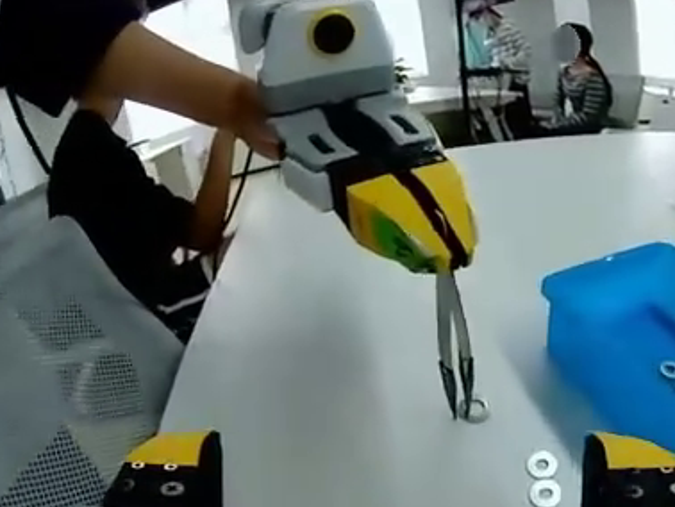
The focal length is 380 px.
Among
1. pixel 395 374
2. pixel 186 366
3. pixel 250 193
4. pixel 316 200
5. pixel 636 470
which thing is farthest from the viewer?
pixel 250 193

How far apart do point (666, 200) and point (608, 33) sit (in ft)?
13.479

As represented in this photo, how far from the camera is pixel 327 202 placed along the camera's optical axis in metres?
0.166

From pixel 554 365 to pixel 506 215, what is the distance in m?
0.248

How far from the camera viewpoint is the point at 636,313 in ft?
0.677

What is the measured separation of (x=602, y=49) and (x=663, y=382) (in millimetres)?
4368

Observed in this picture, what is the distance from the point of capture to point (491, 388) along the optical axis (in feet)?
0.650

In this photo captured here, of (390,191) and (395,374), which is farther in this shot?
(395,374)

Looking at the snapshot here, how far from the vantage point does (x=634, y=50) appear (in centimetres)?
279.9

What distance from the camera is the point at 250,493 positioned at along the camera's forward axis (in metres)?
0.170

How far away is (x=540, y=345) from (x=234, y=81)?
29.5 cm

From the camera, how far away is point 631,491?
0.173 ft

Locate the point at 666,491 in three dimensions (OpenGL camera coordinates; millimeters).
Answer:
(72, -55, -47)

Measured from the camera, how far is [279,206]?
24.35 inches

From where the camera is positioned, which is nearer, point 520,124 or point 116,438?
point 116,438

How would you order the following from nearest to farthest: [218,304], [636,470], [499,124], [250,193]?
[636,470]
[218,304]
[250,193]
[499,124]

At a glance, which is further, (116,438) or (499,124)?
(499,124)

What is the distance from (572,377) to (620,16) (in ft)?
15.294

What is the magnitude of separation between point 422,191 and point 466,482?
138 millimetres

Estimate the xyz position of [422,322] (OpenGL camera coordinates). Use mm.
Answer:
(62, -51, -271)

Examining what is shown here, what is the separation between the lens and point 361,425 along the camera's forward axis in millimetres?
199

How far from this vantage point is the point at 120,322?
272 mm

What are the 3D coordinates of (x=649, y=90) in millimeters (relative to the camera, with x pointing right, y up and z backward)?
(2602, 1496, -2201)
